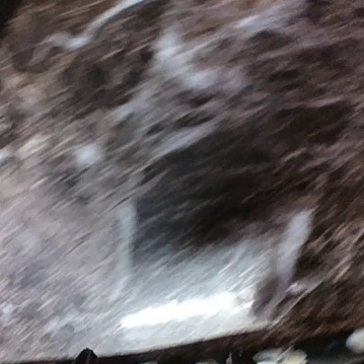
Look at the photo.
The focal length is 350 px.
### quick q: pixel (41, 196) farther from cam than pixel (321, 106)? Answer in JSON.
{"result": true}

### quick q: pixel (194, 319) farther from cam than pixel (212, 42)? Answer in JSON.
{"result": true}

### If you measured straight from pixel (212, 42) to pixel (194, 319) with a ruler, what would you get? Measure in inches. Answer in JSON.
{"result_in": 3.5}

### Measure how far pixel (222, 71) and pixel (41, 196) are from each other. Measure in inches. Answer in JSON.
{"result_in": 3.2}

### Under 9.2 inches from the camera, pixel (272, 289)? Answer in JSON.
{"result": true}

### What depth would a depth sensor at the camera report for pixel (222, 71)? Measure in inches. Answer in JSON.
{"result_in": 3.3}

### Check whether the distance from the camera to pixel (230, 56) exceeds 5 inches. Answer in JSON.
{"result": false}

